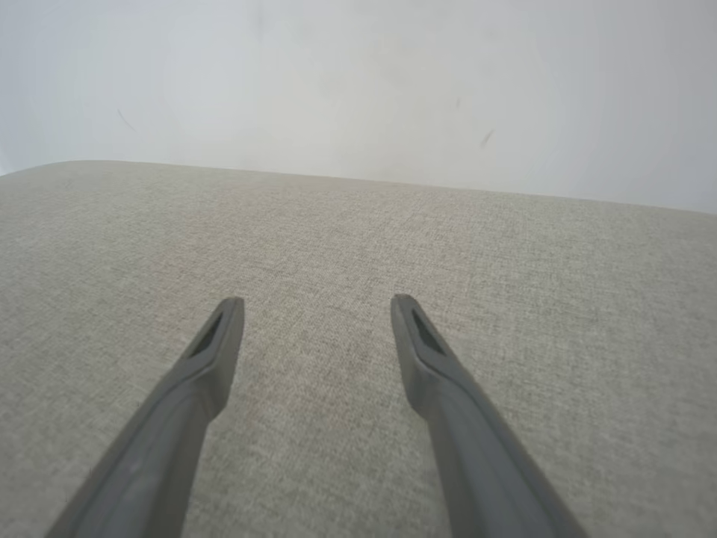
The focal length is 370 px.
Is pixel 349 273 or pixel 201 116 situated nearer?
pixel 349 273

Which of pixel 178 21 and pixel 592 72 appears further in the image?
pixel 178 21

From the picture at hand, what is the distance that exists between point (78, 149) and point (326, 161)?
564 mm

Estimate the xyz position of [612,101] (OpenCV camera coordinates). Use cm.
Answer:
(23.5, -15.5, 35.9)

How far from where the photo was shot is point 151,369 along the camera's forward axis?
147 millimetres

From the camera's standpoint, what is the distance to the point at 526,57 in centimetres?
37.0

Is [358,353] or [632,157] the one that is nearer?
[358,353]

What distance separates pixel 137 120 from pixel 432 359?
0.70m

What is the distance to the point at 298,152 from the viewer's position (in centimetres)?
51.6

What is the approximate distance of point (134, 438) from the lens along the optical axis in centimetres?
5.9

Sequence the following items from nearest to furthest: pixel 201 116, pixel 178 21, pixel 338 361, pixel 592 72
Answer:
1. pixel 338 361
2. pixel 592 72
3. pixel 178 21
4. pixel 201 116

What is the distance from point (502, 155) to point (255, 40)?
33.0cm

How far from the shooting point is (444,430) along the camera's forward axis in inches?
2.83

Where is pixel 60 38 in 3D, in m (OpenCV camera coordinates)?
(-0.494, -0.386, 0.583)

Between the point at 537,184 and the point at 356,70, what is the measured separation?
24.0cm

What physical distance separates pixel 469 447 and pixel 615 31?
412 millimetres

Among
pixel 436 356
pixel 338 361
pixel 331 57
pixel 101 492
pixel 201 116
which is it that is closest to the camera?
pixel 101 492

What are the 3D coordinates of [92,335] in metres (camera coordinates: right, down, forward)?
(-0.132, 0.033, 0.169)

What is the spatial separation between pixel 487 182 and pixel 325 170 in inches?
8.26

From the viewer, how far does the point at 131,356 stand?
15.6cm

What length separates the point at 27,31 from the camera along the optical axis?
604 millimetres

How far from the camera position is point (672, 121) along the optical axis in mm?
347

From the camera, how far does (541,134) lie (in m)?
0.40
